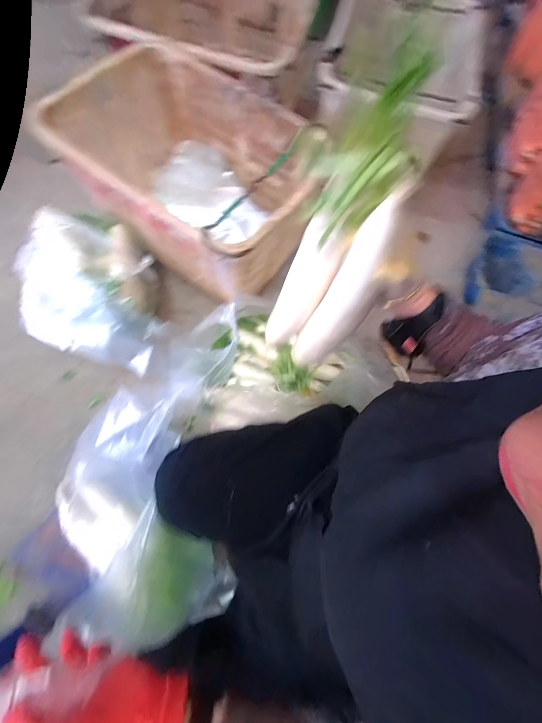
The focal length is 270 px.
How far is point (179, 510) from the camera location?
384 mm

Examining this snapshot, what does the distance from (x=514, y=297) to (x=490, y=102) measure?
1013 millimetres

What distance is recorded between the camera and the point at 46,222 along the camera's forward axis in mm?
651

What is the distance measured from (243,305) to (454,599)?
0.73 meters

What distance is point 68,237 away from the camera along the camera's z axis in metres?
0.66

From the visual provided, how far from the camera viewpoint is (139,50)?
73.2 centimetres

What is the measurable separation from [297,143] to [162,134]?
1.644 feet

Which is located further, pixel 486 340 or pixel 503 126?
pixel 503 126

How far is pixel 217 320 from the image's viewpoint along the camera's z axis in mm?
437

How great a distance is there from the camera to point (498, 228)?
952 mm

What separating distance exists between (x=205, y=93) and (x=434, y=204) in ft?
3.24

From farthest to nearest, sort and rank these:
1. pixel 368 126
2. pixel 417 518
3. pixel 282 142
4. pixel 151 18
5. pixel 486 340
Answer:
pixel 151 18, pixel 368 126, pixel 282 142, pixel 486 340, pixel 417 518

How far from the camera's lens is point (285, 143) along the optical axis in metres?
0.76

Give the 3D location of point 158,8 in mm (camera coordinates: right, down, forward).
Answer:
(-405, -1276, 981)

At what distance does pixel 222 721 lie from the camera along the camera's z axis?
25.3 cm

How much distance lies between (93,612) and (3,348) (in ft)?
2.63

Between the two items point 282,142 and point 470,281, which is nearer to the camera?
point 282,142

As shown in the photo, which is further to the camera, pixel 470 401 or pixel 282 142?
pixel 282 142

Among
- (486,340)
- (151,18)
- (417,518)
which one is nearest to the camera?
(417,518)

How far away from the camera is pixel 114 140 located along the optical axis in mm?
792

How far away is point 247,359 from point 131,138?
0.77 m

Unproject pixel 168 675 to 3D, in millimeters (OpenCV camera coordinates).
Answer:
(-107, 328, 284)

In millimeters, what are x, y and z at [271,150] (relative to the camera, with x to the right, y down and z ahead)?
(3, -621, 800)
